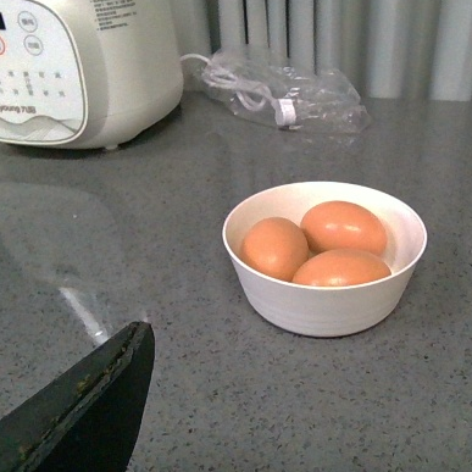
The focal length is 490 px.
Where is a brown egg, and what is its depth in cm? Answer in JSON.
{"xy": [346, 266], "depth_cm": 25.7}
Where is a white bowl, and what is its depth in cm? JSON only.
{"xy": [317, 311], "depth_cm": 24.9}
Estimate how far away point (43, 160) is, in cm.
48.2
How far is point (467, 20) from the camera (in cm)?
62.7
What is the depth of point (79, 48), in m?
0.418
